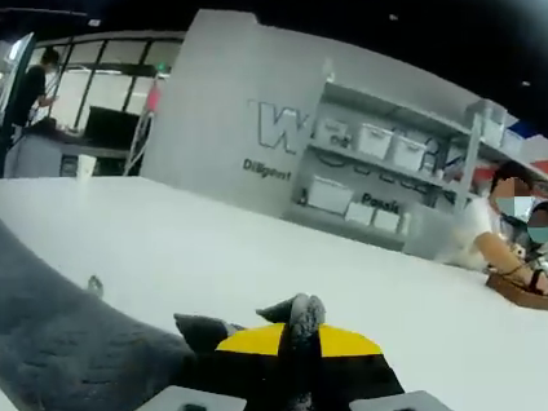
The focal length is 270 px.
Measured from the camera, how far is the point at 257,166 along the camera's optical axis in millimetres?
2851

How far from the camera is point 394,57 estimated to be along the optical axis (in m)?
2.64

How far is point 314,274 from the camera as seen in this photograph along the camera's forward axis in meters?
0.59

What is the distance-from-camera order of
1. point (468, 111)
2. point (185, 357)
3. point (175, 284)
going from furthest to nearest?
1. point (468, 111)
2. point (175, 284)
3. point (185, 357)

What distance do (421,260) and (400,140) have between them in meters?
1.34

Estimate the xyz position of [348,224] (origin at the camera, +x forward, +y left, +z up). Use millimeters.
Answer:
(2337, -650, -166)

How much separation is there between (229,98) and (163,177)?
1.11 m

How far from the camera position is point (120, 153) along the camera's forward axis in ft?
8.50

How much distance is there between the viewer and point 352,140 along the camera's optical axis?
227.3 cm

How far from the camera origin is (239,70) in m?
2.72

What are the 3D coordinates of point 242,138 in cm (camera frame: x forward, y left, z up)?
(282.6, 33.8, 70.1)

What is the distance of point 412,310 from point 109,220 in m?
0.69

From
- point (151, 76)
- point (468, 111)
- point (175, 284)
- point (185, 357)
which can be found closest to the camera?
point (185, 357)

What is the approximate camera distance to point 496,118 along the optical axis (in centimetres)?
197.3

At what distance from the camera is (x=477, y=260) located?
109.7cm

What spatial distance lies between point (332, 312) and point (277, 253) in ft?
0.91

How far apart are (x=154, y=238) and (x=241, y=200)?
237.7 centimetres

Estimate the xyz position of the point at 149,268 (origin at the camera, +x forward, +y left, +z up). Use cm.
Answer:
(39.4, 19.8, -9.9)

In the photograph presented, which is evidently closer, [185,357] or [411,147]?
[185,357]

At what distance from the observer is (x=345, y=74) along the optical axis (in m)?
2.69

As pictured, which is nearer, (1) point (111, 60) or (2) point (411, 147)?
(2) point (411, 147)

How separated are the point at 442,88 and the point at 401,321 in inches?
126.01

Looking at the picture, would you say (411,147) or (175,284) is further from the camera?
(411,147)
